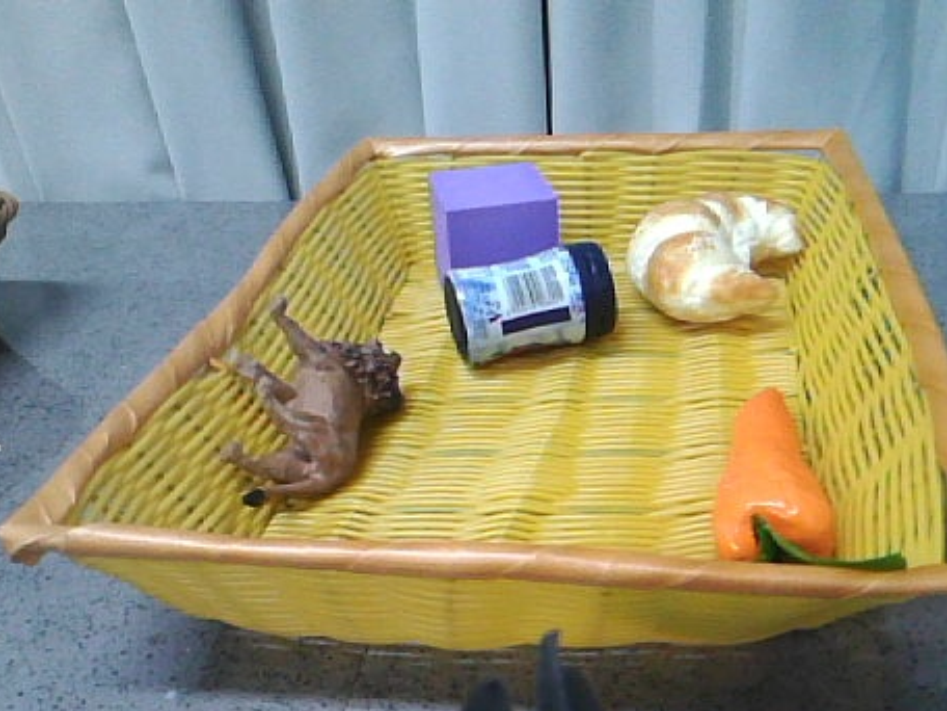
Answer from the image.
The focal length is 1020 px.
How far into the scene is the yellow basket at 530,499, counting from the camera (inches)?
16.2 in

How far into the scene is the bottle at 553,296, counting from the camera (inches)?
19.2 in

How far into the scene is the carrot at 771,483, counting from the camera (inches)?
13.5 in

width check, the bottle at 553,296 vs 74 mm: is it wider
No

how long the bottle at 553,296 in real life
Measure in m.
0.081 m

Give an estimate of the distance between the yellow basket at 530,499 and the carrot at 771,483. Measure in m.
0.104 m

